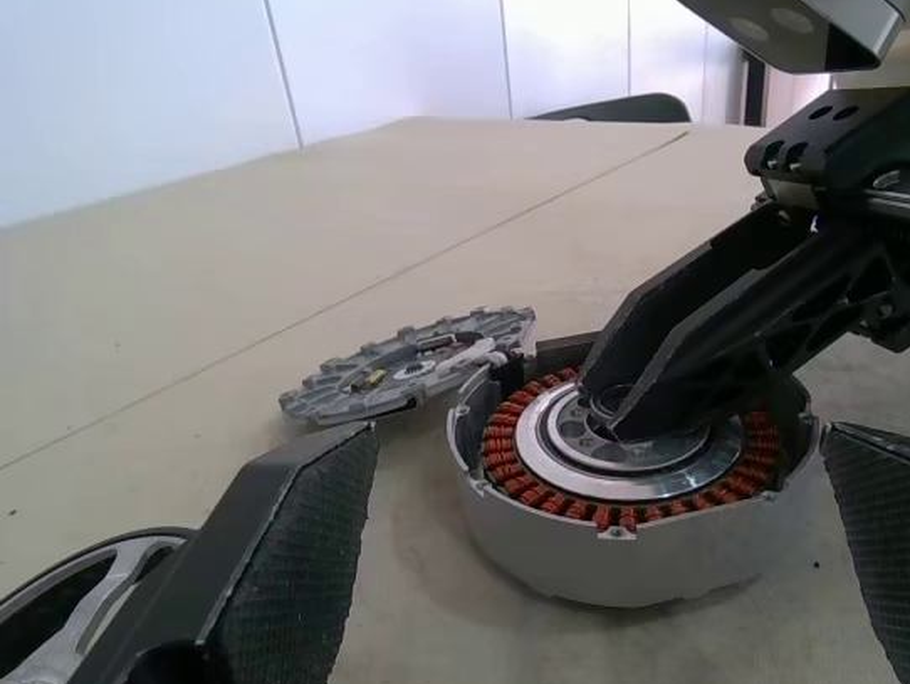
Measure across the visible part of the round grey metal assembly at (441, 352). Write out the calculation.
True size ≈ 8.6 cm
Opposite edges: (292, 416), (533, 314)
Apparent size = √((533 - 292)² + (416 - 314)²) = 262 px
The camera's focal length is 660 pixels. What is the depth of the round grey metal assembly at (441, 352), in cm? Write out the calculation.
Depth = focal length · true size / apparent size = 660 · 8.6 / 262 = 21.7 cm
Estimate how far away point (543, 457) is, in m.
0.16
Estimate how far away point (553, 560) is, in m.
0.14
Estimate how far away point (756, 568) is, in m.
0.15
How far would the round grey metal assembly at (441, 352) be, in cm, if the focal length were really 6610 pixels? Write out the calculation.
Depth = focal length · true size / apparent size = 6610 · 8.6 / 262 = 217.0 cm
